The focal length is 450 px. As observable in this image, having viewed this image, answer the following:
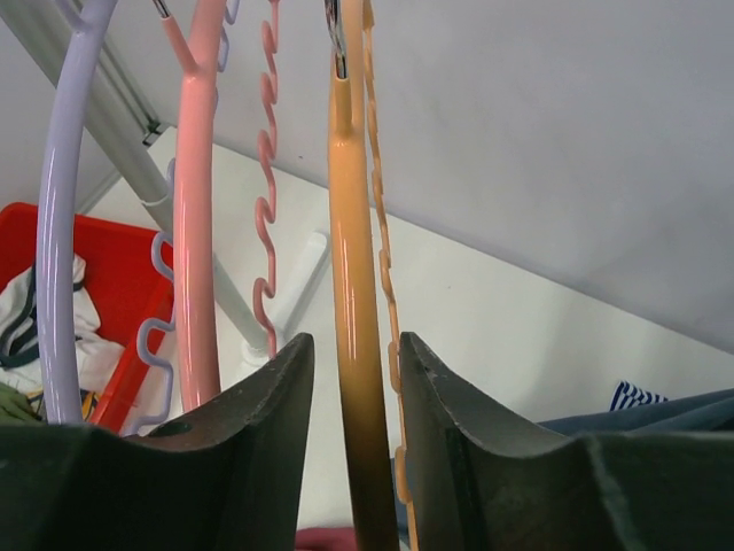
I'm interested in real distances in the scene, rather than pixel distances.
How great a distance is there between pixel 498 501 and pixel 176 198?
123 mm

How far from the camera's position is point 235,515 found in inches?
2.40

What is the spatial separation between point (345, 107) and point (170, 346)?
22.40 inches

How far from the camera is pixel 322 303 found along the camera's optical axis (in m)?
0.634

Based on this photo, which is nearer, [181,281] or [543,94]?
[181,281]

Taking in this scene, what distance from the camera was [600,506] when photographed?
0.100 ft

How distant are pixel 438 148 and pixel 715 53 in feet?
0.903

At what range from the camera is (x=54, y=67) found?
7.53 inches

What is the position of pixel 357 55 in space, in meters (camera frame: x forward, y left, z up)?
(0.133, 0.003, 0.067)

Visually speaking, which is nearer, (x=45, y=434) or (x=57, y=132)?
(x=45, y=434)

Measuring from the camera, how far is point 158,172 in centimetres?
27.4

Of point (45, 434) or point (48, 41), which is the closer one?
point (45, 434)

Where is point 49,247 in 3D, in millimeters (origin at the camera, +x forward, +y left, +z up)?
(150, 107, 11)

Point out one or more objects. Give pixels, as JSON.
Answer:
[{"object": "hanger", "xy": [353, 230]}]

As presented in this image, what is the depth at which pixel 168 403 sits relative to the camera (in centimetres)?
56.9

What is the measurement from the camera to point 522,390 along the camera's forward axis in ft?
1.862

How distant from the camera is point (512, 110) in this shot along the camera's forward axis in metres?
0.453

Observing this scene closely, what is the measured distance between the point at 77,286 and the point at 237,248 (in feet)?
0.757
